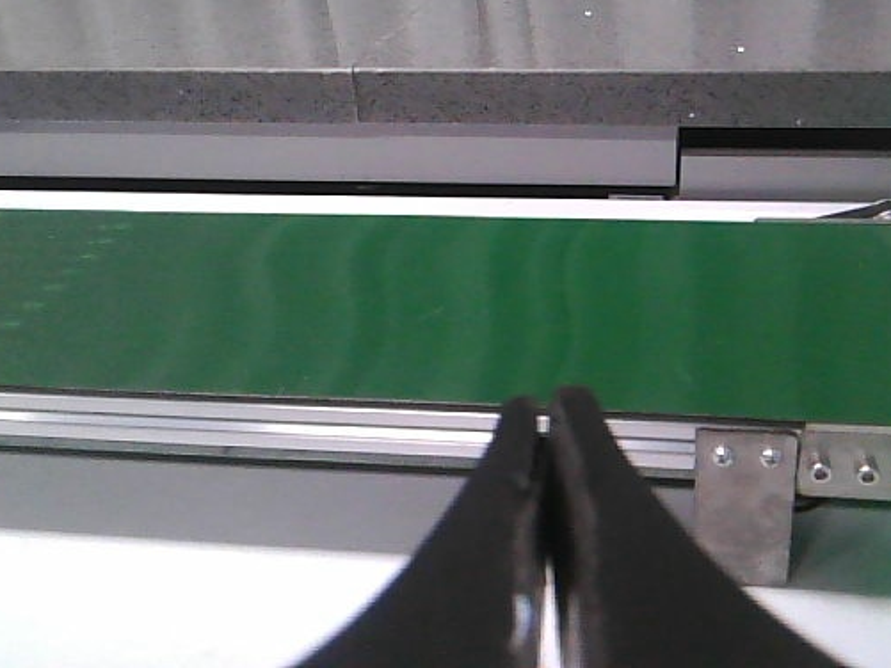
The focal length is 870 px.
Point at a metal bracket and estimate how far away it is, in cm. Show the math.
Position in the image: (746, 464)
Edge pixels: (696, 506), (792, 506)
Apparent size = 792 - 696 = 96 px
Real size ≈ 3.2 cm
Distance = focal length * real size / apparent size = 870 * 3.2 / 96 = 29.0 cm
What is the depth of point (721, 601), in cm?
6.9
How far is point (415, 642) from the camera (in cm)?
6.4
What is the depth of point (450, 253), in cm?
40.4
